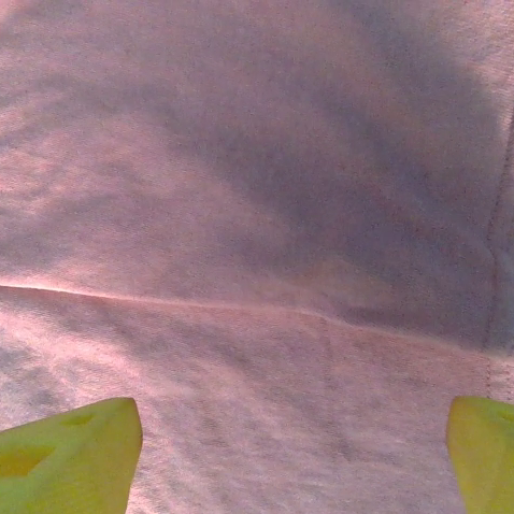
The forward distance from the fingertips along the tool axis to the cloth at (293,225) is 0.07 m.
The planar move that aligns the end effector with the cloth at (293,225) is 0.00 m to the right and 0.02 m up.
